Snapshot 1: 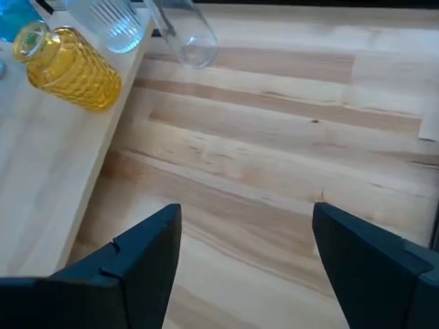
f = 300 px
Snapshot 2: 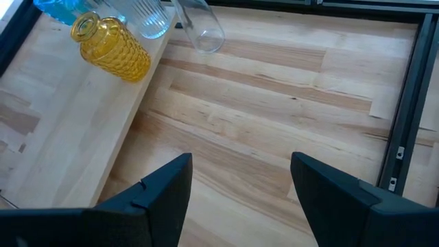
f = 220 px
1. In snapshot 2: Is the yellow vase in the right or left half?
Left
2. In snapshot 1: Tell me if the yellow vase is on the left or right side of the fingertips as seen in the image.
Left
